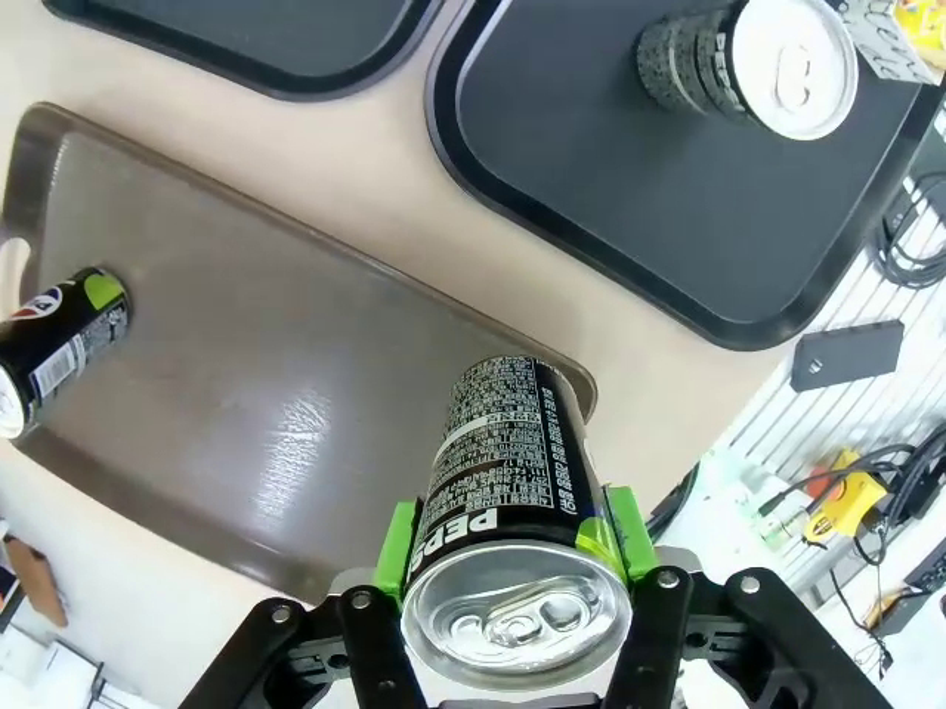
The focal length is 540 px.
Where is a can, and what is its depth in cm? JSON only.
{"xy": [518, 601], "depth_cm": 10.3}
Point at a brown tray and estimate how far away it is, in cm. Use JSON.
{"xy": [260, 421], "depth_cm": 33.3}
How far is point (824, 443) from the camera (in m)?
0.545
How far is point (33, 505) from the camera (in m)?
0.396
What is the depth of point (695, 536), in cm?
53.9
